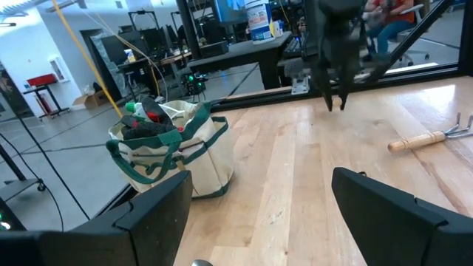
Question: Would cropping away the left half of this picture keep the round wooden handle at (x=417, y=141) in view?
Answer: Yes.

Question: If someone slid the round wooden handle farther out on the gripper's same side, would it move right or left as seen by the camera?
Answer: Right.

